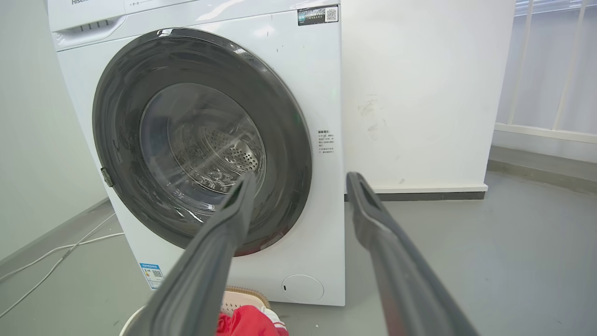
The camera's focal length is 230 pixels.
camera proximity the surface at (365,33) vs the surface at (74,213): the surface at (365,33)
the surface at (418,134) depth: 100.6 cm
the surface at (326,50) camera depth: 38.9 cm
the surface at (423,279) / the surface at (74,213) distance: 159.1 cm
